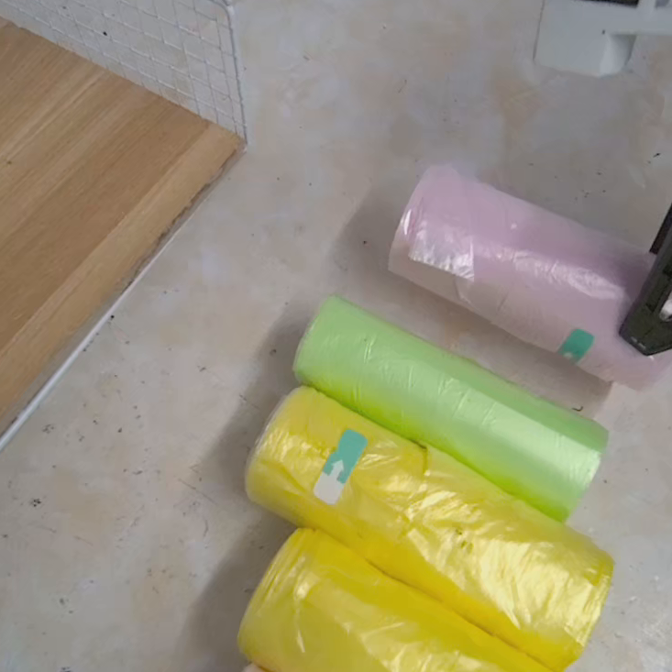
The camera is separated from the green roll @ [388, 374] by 24.6 cm.
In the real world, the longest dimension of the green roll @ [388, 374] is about 12.2 cm.
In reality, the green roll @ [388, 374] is 3.6 cm wide.
